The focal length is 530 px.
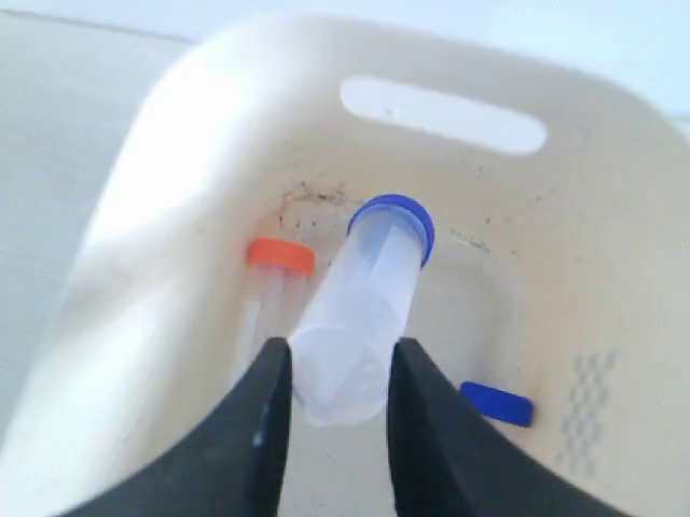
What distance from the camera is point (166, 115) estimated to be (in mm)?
165

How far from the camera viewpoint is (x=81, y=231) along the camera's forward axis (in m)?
0.306

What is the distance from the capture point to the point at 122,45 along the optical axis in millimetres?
335

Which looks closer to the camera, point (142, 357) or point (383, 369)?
point (383, 369)

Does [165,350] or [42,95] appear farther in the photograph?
[42,95]

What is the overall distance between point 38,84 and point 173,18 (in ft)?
0.310

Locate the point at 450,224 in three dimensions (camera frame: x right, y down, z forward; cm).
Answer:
(5.7, -0.6, 28.1)

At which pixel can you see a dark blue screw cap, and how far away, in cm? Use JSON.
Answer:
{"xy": [498, 404], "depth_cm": 24.8}

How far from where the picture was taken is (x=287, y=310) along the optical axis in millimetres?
281

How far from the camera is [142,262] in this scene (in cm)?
18.3

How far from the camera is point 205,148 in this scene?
0.625 feet

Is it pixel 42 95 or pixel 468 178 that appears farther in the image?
pixel 42 95

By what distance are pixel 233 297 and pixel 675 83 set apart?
0.843 ft

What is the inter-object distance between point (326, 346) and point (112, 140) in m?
0.263

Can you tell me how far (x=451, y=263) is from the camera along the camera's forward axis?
0.929ft

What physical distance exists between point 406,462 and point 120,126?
0.996 ft

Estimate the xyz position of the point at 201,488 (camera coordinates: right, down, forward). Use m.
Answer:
(-0.017, 0.030, 0.064)

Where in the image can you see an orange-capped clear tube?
[277, 259]

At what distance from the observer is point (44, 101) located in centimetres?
32.9
